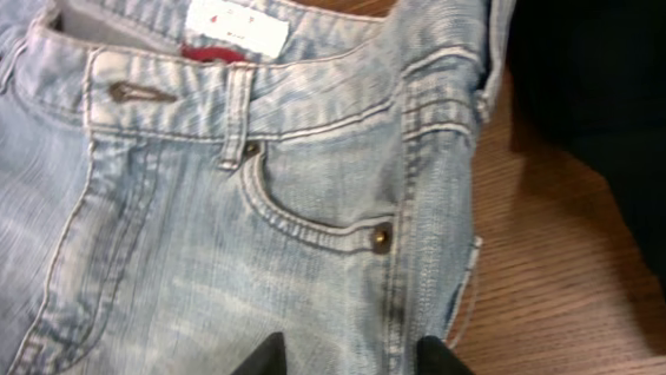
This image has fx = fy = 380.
For the fingers to point straight at the black garment seen at (626, 65), how much horizontal and vertical travel is needed?
a. 3.9 inches to the right; 2.4 inches up b. 3.9 inches to the left; 2.4 inches down c. 3.9 inches to the left; 2.4 inches up d. 3.9 inches to the right; 2.4 inches down
-> a
Is the tool tip left of the denim shorts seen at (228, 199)?
a. Yes b. No
-> b
Give the end-effector-frame move to the white label, all three parts.
a. 2.7 inches to the left; 3.1 inches up; 5.5 inches forward b. 2.7 inches to the right; 3.1 inches up; 5.5 inches forward c. 2.7 inches to the left; 3.1 inches down; 5.5 inches forward d. 2.7 inches to the right; 3.1 inches down; 5.5 inches forward
-> a
How far does the hand need to go straight ahead to be even with the waistband?
a. 2.8 inches b. 1.8 inches
-> a
How far must I translate sideways so my jaws align with the waistband? I need it in inches.
-> 0.8 inches to the right.
how far till the fingertips are even with the denim shorts
a. 7.6 inches b. 2.2 inches c. 4.1 inches d. 14.1 inches
-> c
For the hand to aim right at the waistband, up or down according to its camera?
a. up b. down
-> a
Find the depth of the black garment seen at (626, 65).
a. 5.5 inches b. 14.0 inches c. 8.8 inches d. 22.3 inches
-> a
